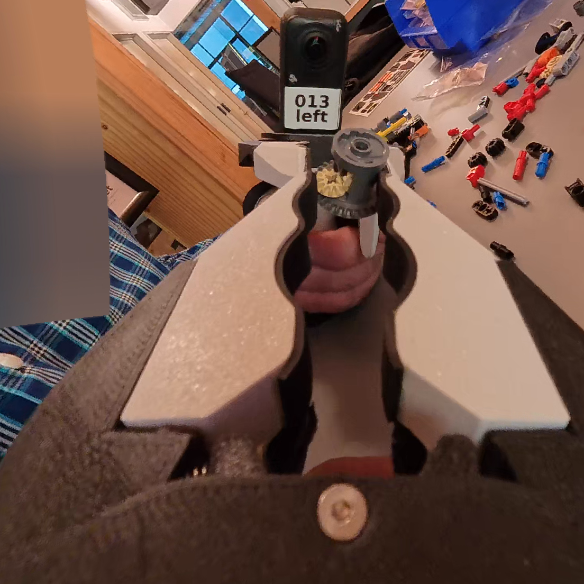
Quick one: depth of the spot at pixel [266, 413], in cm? The camera is 7.5 centimetres from the spot at pixel [266, 413].
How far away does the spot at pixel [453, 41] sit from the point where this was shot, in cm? 41.7 centimetres, roughly.
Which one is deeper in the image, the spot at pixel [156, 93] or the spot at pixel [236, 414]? It would be the spot at pixel [156, 93].
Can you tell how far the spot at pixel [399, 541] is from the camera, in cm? Estimated at 5.1 centimetres.
